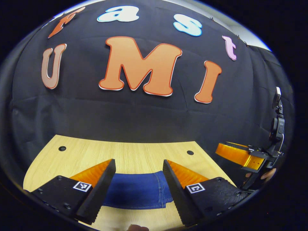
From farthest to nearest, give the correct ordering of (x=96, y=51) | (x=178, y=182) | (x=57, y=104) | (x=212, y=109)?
(x=212, y=109), (x=57, y=104), (x=96, y=51), (x=178, y=182)

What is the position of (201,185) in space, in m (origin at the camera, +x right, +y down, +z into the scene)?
(0.047, 0.072, 0.066)

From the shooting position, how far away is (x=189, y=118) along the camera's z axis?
0.70 metres

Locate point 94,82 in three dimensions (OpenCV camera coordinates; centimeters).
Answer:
(-29.7, -19.9, 43.8)

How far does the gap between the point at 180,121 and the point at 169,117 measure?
91mm

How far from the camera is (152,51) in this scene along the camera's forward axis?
423mm

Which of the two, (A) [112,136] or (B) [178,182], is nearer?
(B) [178,182]

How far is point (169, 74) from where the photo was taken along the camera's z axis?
0.51 meters

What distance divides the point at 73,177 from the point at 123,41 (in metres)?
0.58

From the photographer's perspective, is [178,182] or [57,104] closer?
[178,182]

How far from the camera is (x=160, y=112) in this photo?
62.5 centimetres

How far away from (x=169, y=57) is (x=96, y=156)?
784 mm

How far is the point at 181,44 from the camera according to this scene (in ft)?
1.43

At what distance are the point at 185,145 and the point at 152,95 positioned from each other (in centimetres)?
58.6

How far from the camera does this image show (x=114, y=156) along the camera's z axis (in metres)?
0.57

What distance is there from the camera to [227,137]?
100.8 centimetres

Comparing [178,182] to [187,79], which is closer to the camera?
[178,182]

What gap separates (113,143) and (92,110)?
330mm

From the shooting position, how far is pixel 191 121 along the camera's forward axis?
0.72 m

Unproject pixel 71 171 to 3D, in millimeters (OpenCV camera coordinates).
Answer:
(-416, 334, 324)

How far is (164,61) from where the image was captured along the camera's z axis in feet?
1.53

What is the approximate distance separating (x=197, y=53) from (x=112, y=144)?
914 mm

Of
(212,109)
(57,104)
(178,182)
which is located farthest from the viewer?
(212,109)
